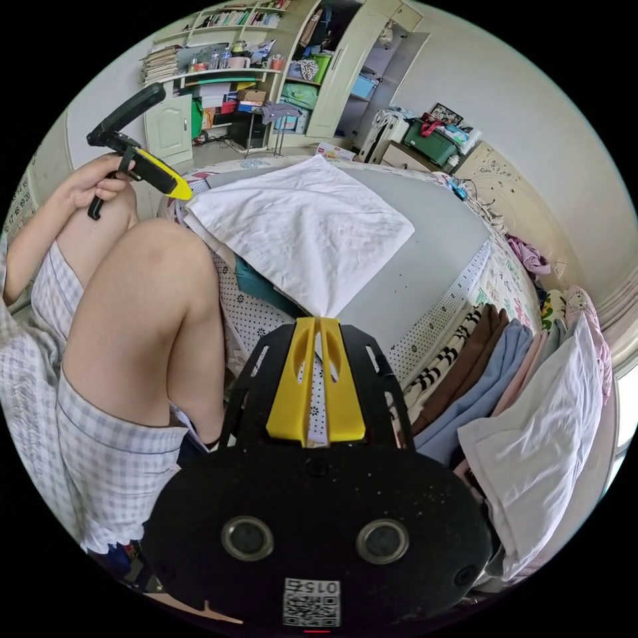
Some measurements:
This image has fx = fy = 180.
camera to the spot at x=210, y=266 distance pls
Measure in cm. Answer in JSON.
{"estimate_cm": 32.2}

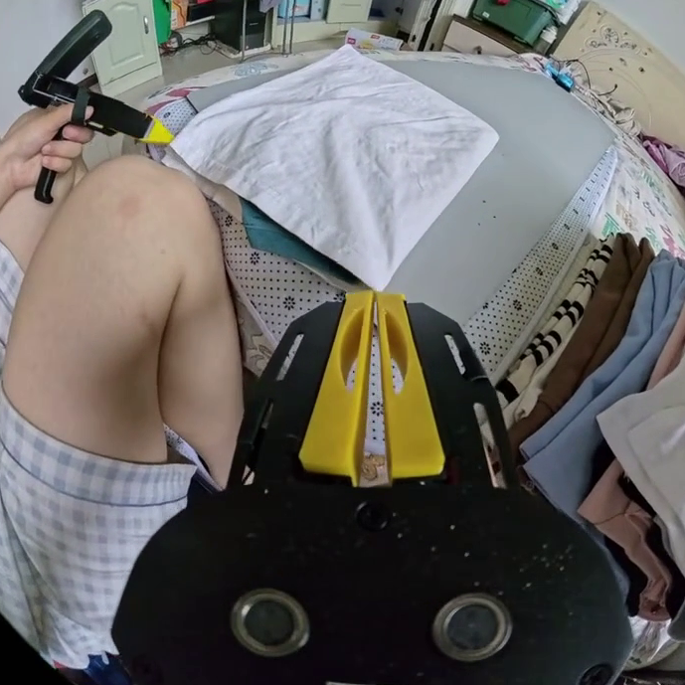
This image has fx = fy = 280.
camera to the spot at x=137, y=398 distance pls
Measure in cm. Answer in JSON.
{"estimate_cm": 28.5}

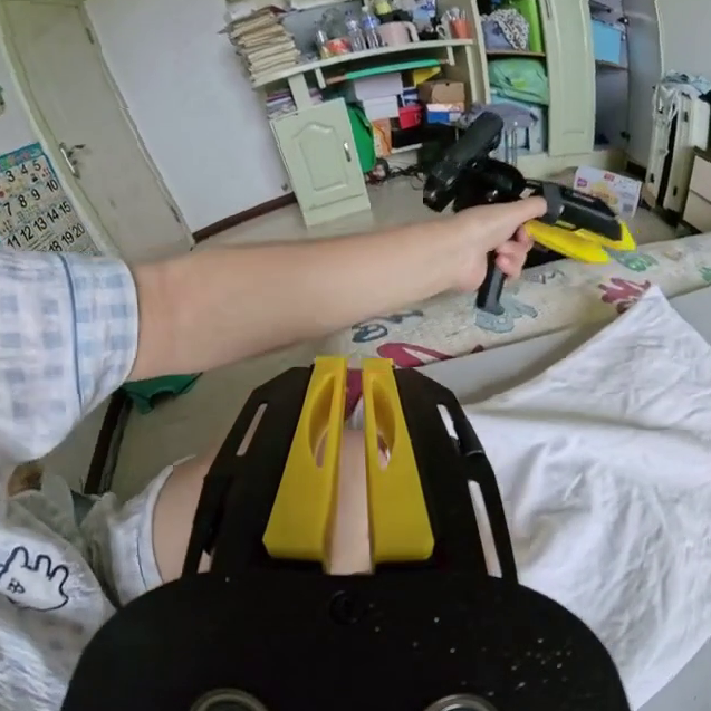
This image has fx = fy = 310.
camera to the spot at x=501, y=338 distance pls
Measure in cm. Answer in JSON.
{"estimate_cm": 41.8}

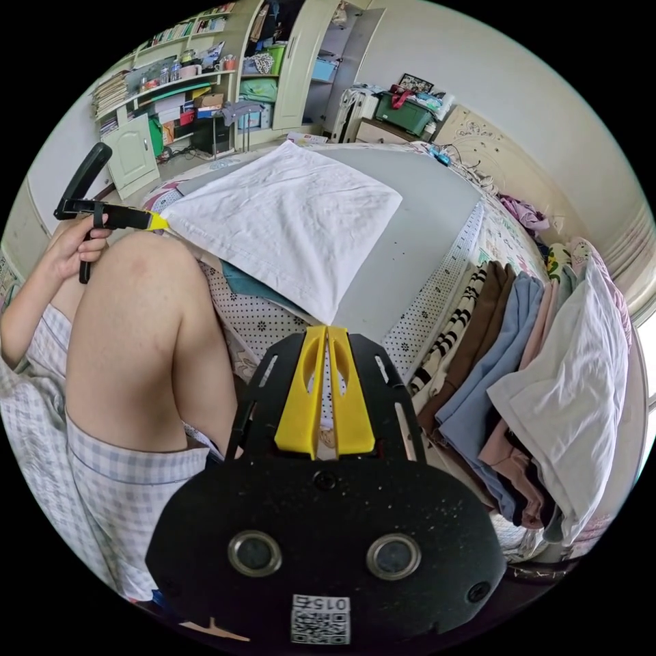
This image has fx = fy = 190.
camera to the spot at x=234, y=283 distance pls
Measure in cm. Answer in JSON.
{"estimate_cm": 29.5}

